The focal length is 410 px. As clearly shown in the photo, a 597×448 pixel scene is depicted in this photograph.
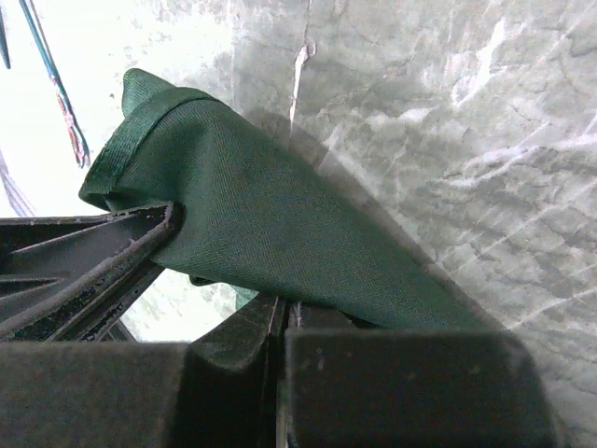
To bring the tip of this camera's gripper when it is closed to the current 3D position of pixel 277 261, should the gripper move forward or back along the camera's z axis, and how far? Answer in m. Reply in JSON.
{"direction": "back", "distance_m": 0.034}

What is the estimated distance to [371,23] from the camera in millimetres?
101

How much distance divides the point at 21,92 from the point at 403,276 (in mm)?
395

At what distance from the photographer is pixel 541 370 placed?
0.332ft

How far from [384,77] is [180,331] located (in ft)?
0.799

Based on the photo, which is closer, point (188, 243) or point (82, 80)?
point (188, 243)

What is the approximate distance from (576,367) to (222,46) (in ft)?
0.476

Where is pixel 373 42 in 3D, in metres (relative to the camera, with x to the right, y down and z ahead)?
(0.019, -0.046, 0.102)

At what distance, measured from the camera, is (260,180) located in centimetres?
12.2

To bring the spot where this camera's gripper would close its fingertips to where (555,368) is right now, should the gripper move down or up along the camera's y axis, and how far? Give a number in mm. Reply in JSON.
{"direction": "down", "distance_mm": 18}

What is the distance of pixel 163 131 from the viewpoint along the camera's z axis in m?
0.126

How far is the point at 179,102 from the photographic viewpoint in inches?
5.05

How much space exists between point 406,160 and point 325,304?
0.044m

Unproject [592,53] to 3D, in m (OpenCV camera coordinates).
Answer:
(0.054, -0.031, 0.071)

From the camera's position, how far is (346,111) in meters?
0.116

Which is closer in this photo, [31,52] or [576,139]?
[576,139]

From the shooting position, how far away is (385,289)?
11.0 centimetres

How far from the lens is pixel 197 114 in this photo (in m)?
0.127

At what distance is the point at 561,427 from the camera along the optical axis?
0.103 m

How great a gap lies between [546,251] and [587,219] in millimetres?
11

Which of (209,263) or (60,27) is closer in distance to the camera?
(209,263)

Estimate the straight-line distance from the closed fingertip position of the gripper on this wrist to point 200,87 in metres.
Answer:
0.084

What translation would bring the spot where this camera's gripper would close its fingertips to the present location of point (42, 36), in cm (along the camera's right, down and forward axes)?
(-17.1, -14.3, 12.4)

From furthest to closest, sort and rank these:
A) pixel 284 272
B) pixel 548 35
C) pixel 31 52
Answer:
1. pixel 31 52
2. pixel 284 272
3. pixel 548 35

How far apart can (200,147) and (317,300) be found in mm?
60

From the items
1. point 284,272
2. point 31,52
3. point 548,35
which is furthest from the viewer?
point 31,52

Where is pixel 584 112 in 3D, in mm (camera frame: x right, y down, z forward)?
(55, -22, 76)
